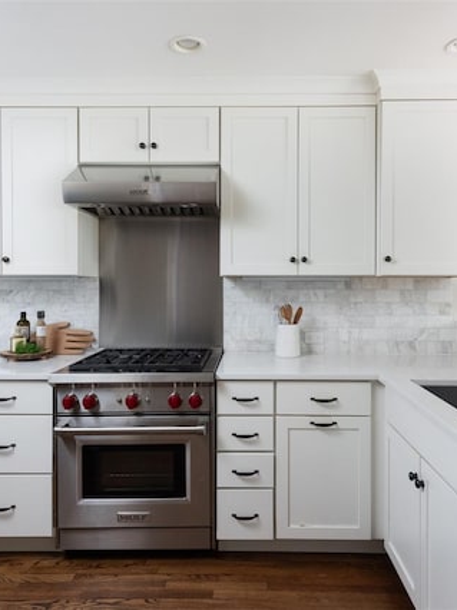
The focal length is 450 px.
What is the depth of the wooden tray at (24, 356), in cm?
246.8
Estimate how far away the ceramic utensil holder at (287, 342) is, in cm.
252.3
